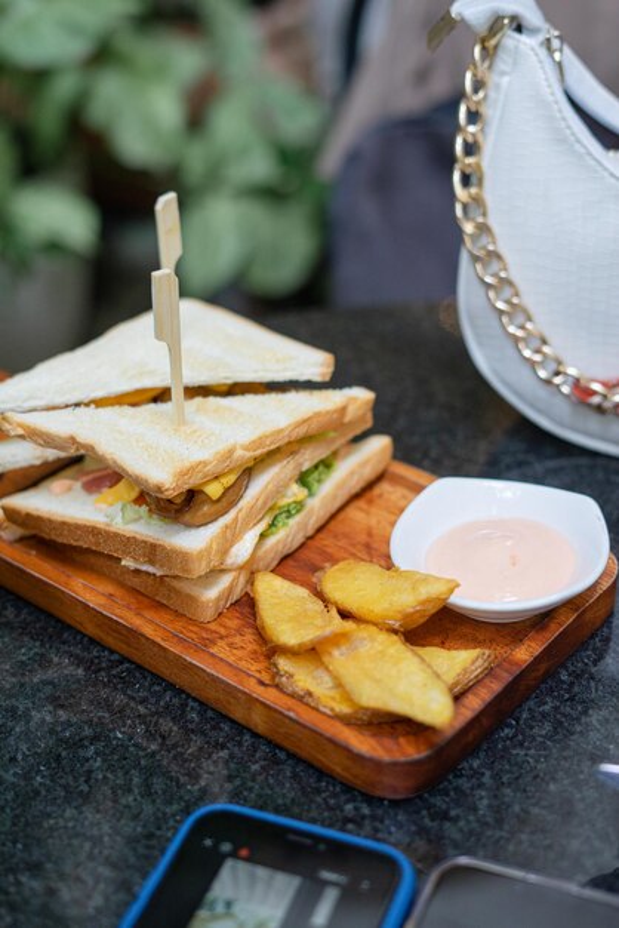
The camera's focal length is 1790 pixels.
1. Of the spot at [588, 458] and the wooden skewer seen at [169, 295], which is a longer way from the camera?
spot at [588, 458]
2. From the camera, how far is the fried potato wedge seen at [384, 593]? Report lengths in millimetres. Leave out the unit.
612
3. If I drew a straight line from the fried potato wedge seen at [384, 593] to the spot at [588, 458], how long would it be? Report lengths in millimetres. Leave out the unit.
186
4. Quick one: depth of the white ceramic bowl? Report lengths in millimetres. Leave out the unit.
674
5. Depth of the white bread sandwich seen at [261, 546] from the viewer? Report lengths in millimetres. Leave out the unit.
673
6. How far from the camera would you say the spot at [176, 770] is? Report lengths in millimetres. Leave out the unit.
600
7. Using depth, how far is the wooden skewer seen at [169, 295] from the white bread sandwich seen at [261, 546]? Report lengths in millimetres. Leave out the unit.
105
